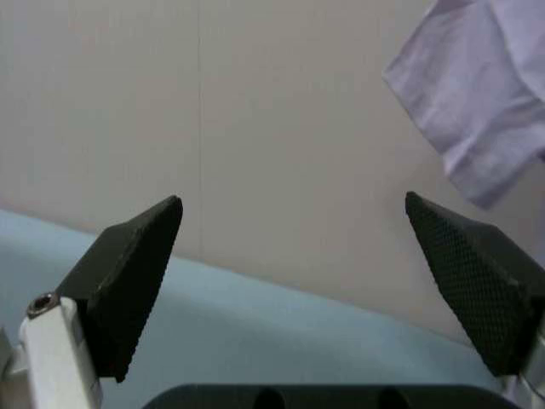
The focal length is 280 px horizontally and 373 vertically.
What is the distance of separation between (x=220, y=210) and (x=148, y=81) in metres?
0.275

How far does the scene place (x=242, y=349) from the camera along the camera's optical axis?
59.7cm

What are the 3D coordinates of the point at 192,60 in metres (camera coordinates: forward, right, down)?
(0.590, -0.167, -0.234)

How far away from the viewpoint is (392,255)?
0.549 meters

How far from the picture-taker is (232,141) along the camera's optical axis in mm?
608

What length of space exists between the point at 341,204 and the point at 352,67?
0.645ft

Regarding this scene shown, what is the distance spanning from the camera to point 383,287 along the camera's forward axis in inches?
22.36

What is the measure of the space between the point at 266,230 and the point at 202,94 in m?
0.264

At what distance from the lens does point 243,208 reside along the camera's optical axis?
0.635 meters

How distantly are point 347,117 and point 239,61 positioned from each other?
0.232 metres

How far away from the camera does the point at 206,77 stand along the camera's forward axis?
59.1cm

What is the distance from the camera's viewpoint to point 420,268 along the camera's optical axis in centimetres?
53.7

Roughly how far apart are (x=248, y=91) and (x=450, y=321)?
1.737 feet

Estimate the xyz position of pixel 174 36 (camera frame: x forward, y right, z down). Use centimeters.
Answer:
(58.9, -20.3, -27.2)

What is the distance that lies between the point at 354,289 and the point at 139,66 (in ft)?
1.986

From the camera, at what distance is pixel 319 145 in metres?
0.555

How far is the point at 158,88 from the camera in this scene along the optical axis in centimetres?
62.6

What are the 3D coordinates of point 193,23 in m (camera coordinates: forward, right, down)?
(0.572, -0.158, -0.284)
